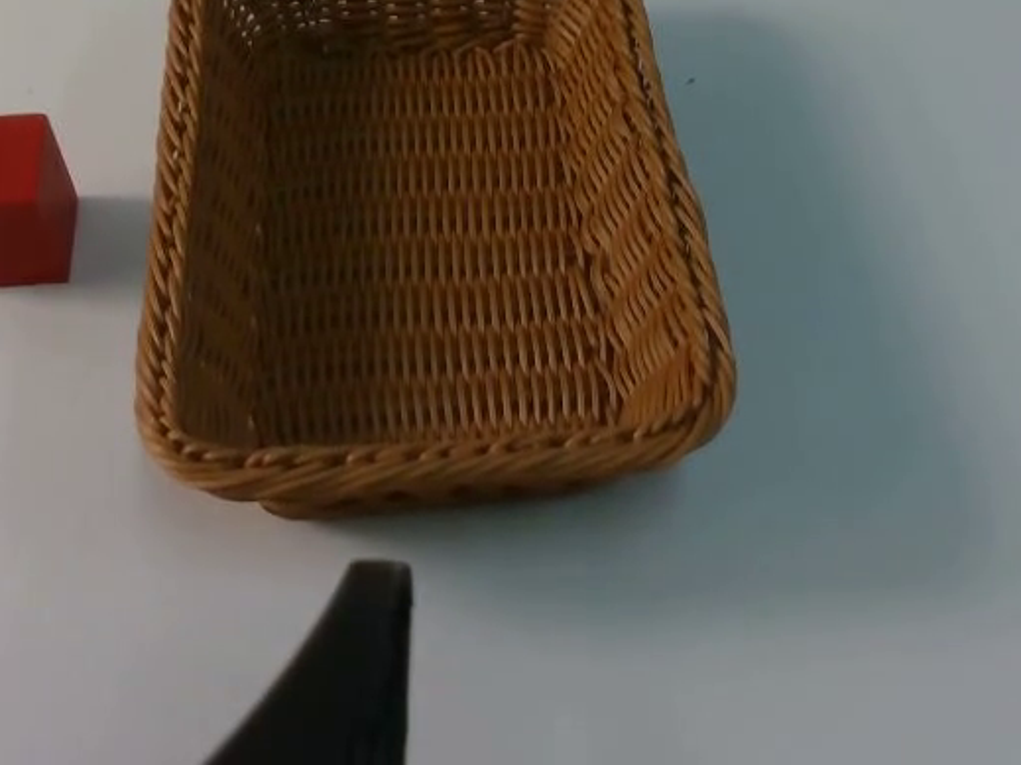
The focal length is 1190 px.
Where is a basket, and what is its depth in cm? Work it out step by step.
Location: (168, 315)
Edges: (153, 221), (700, 202)
Span in pixels = √((700 - 153)² + (221 - 202)²) = 547 px
Physical span ≈ 20.6 cm
Distance = focal length · physical span / span in pixels = 1190 · 20.6 / 547 = 44.8 cm
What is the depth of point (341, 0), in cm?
57.8
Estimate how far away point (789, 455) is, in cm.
46.3
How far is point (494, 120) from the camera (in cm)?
56.9
